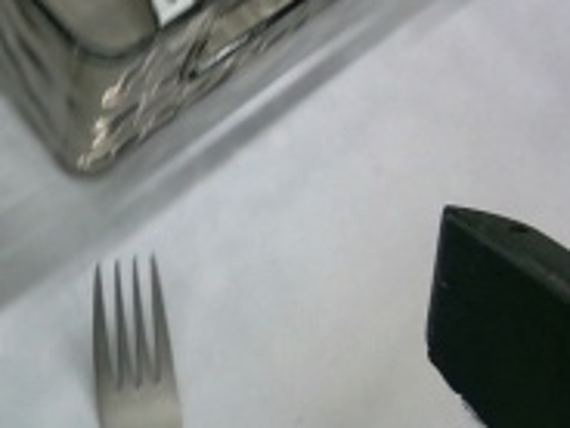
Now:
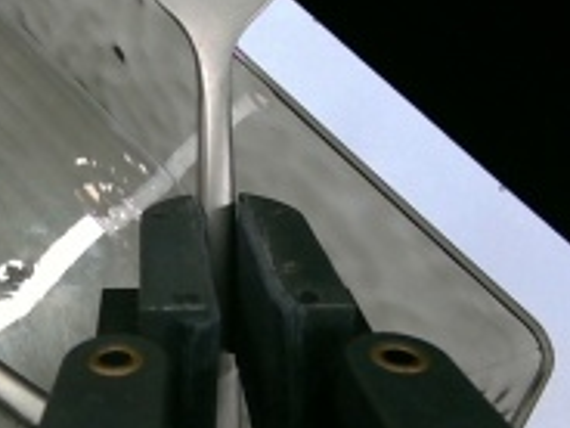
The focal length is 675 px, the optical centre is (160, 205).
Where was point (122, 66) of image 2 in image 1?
out of view
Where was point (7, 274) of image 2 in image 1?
out of view
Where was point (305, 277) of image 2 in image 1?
on the gripper
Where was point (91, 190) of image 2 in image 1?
out of view
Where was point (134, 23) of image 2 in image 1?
out of view
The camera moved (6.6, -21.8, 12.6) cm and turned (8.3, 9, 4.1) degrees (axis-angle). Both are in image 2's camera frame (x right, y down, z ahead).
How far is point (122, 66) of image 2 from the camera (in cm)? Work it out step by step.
Same point in image 1: out of view, so can't triangulate
Depth ≈ 25.3 cm
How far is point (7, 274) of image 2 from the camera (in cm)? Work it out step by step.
Same point in image 1: out of view, so can't triangulate
Depth ≈ 23.2 cm
